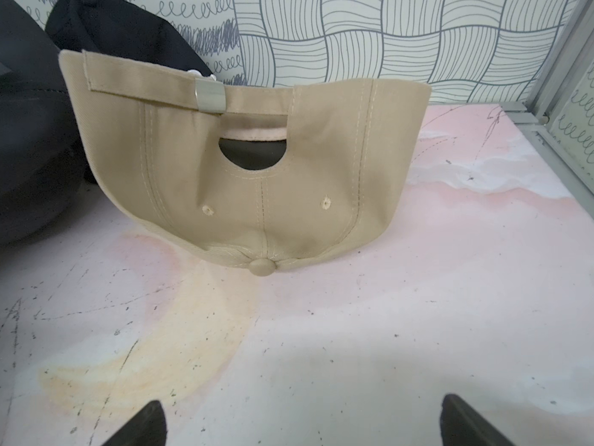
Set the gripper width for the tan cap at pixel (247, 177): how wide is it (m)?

0.13 m

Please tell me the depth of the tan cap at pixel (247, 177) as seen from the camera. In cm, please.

24 cm

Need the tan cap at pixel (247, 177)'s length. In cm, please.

18 cm

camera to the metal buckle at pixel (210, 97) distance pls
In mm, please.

198 mm

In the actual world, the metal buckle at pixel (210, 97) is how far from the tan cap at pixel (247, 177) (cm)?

6 cm

